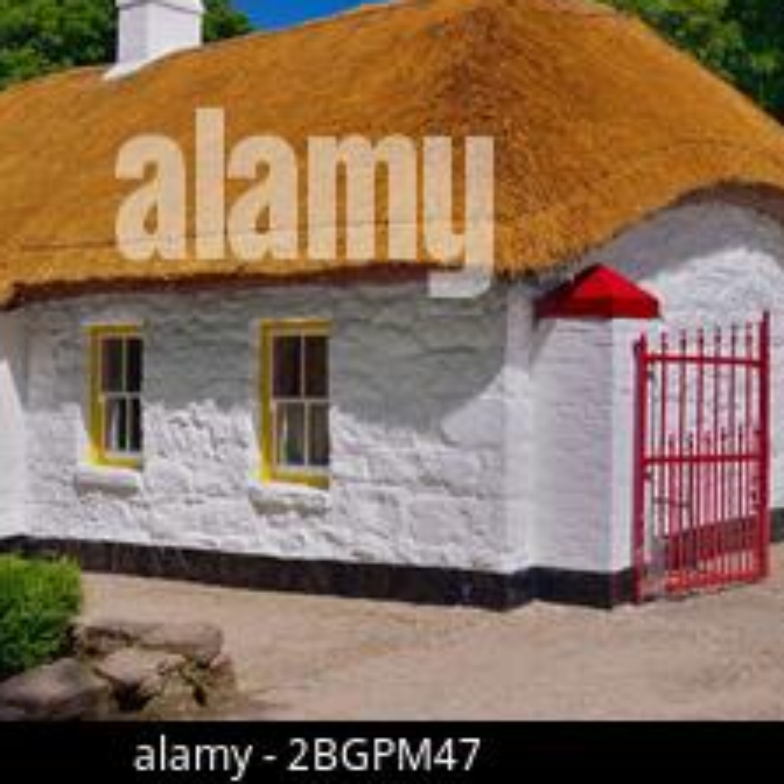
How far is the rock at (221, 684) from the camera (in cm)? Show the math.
Edge pixels: (219, 655), (219, 708)
Real size: about 31.0 cm
Size in the image = 708 - 655 = 53 px
Focal length: about 1490 px
Depth = focal length * real size / size in the image = 1490 * 31.0 / 53 = 871.5 cm
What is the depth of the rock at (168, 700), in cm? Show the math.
Edge pixels: (141, 709), (203, 708)
Real size: about 35.2 cm
Size in the image = sqrt((203 - 141)^2 + (709 - 708)^2) = 62 px
Depth = focal length * real size / size in the image = 1490 * 35.2 / 62 = 845.9 cm
